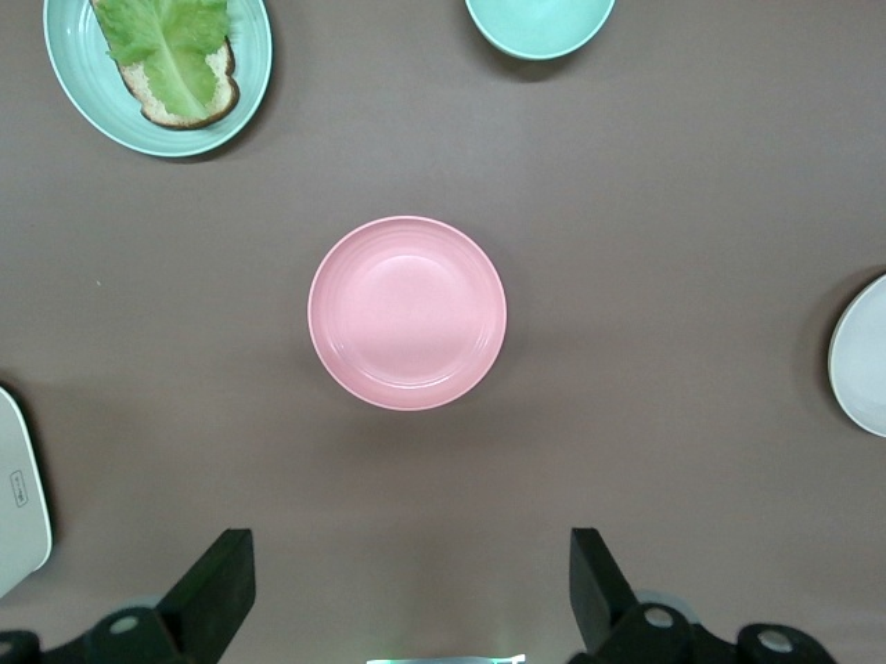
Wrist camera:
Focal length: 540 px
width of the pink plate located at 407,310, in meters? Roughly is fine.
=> Approx. 0.20m.
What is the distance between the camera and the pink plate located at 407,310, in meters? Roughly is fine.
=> Approx. 0.55m.
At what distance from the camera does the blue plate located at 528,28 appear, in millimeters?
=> Approx. 488mm.
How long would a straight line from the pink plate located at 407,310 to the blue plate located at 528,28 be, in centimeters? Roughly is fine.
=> Approx. 29cm.
